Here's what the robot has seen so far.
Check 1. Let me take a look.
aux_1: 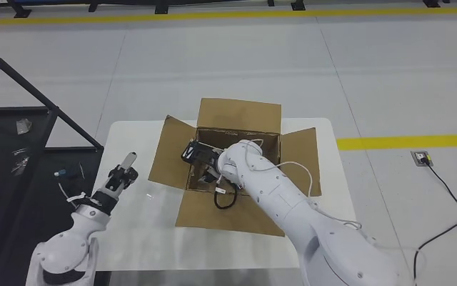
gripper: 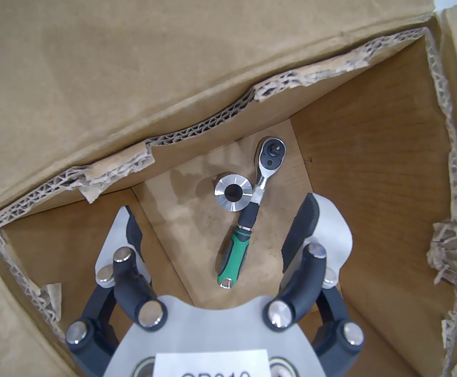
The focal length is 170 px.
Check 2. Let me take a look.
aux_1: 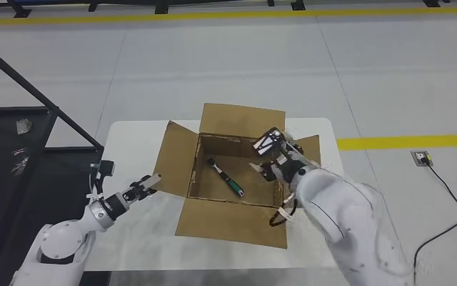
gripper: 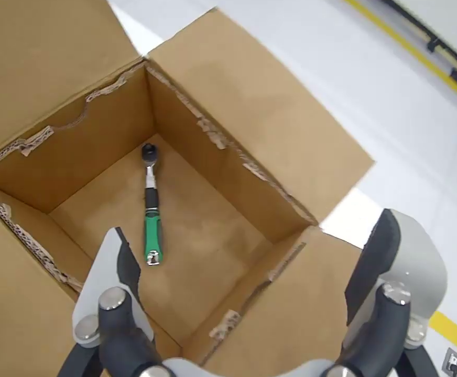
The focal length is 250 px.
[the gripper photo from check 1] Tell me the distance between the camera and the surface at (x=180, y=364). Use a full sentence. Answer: The surface at (x=180, y=364) lies at roughly 2.1 in from the camera.
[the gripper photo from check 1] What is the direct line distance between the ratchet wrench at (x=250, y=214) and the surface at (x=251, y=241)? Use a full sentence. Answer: The Euclidean distance from the ratchet wrench at (x=250, y=214) to the surface at (x=251, y=241) measures 1.8 in.
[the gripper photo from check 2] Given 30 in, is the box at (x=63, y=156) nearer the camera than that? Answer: Yes.
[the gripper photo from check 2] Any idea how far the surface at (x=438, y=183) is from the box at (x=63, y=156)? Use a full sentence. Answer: From the surface at (x=438, y=183) to the box at (x=63, y=156) it is 67.0 in.
